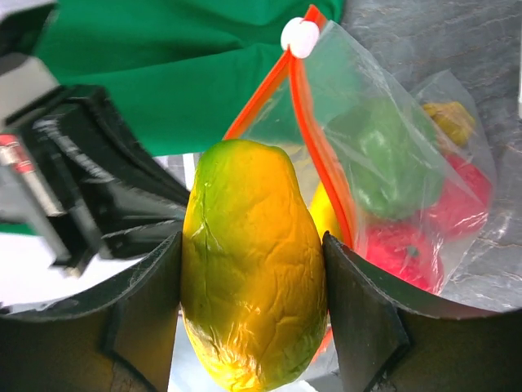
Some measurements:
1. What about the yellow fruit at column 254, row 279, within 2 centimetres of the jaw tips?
No.
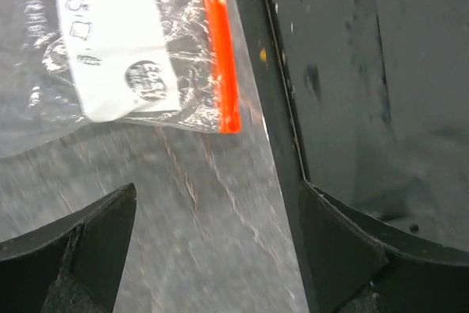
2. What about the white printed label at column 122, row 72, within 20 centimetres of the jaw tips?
Yes.
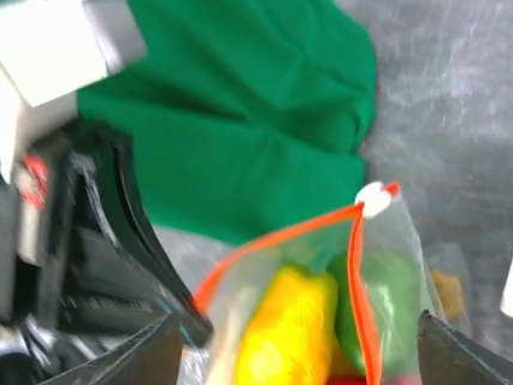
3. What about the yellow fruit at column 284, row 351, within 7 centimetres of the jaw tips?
No.
